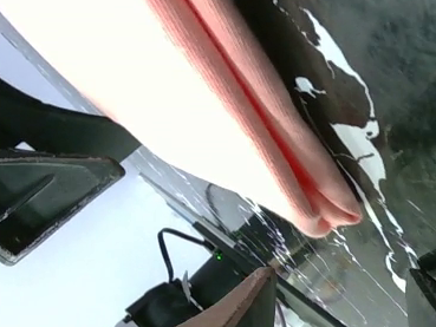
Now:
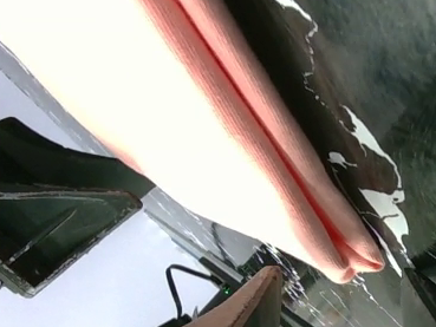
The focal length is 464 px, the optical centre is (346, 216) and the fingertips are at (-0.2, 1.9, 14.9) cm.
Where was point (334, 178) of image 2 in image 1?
[304, 113]
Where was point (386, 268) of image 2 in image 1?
[365, 222]
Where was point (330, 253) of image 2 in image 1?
[300, 201]
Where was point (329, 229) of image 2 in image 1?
[298, 173]
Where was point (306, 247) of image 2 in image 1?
[280, 198]
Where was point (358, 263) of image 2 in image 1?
[332, 214]
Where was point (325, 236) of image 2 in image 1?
[295, 182]
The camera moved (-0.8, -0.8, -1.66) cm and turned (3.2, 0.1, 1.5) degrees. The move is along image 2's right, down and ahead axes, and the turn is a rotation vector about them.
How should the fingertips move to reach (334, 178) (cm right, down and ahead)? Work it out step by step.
In image 1: (304, 113)
Lens distortion: small
Corrected for the turn = (304, 113) rotated by (-3.2, -0.1, -1.5) degrees = (301, 141)
Parallax in y = 141 − 178 = -37 px
Pixels from centre = 141 − 216 = -75 px
Depth = (focal length × move down − pixels from centre × move ahead) ÷ parallax = (464 × (-0.8) − (-75) × (-1.66)) ÷ (-37) = (-371.2 − 124.5) ÷ (-37) = -495.7 ÷ (-37) = 13.4 cm
Right of the camera = (x − centre x) × depth ÷ focal length = (334 − 346) × 13.4 ÷ 464 = -0.3 cm
Down from the camera = (y − centre y) × depth ÷ focal length = (178 − 216) × 13.4 ÷ 464 = -1.1 cm
Offset = (right, down, depth) − fingertips = (-0.3, -1.1, 13.4) − (-0.2, 1.9, 14.9) = (-0.1, -3.0, -1.5) cm
Between the fingers? no
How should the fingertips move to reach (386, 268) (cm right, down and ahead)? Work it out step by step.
In image 1: (365, 222)
Lens distortion: small
Corrected for the turn = (365, 222) rotated by (-3.2, -0.1, -1.5) degrees = (365, 247)
Parallax in x = 365 − 386 = -21 px
Pixels from centre = 365 − 346 = 19 px
Depth = (focal length × move right − pixels from centre × move ahead) ÷ parallax = (464 × (-0.8) − 19 × (-1.66)) ÷ (-21) = (-371.2 − (-31.54)) ÷ (-21) = -339.66 ÷ (-21) = 16.2 cm
Right of the camera = (x − centre x) × depth ÷ focal length = (386 − 346) × 16.2 ÷ 464 = 1.4 cm
Down from the camera = (y − centre y) × depth ÷ focal length = (268 − 216) × 16.2 ÷ 464 = 1.8 cm
Offset = (right, down, depth) − fingertips = (1.4, 1.8, 16.2) − (-0.2, 1.9, 14.9) = (1.6, -0.1, 1.3) cm
Between the fingers? maybe
